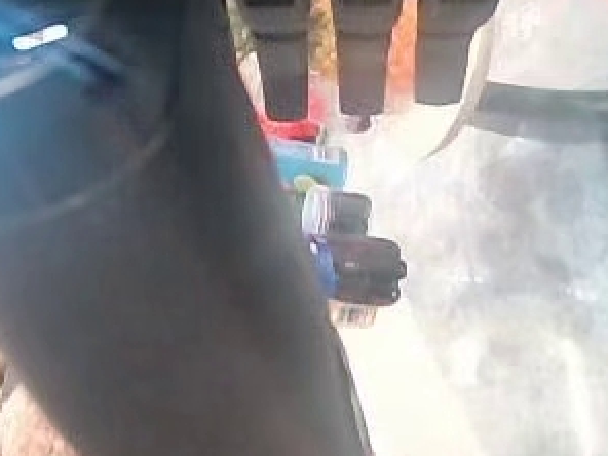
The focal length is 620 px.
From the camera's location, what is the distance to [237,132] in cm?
6.5

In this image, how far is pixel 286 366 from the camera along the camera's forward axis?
0.078 metres

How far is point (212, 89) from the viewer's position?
0.201ft

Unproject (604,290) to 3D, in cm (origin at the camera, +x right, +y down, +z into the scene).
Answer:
(34.8, 7.0, 73.1)

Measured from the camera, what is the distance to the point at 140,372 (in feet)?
0.227

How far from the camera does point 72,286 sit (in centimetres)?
6.2

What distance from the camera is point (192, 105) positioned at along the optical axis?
0.194 feet

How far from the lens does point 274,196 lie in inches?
2.89

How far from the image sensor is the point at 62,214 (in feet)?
0.187

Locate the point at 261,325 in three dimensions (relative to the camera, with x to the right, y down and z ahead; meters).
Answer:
(-0.005, 0.011, 0.073)

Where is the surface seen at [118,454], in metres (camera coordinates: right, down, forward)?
(-0.022, 0.026, 0.077)

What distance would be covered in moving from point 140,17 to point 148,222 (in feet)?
0.064

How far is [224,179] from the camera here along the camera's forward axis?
65mm

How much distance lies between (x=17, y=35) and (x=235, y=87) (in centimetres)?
2.3
